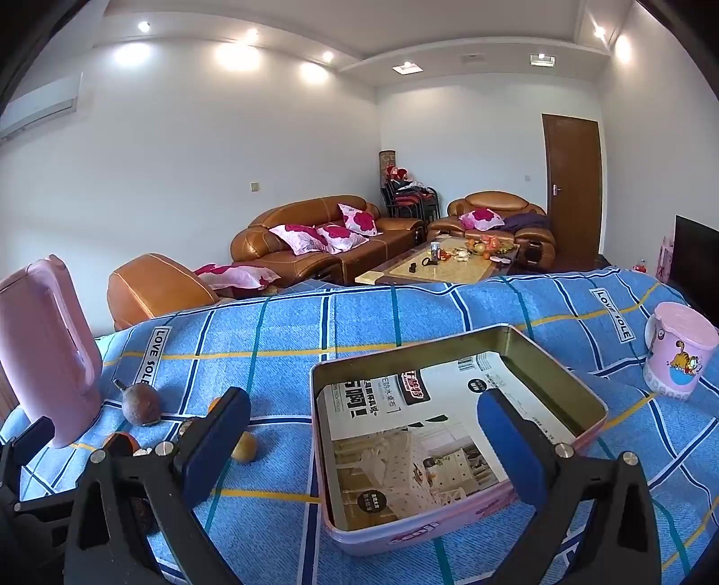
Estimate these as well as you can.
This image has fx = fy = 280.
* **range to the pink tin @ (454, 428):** 20.3 cm
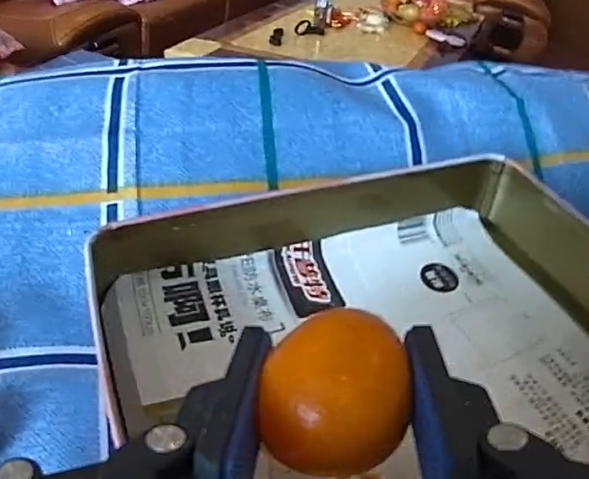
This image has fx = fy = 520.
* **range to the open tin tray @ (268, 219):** 21.2 cm
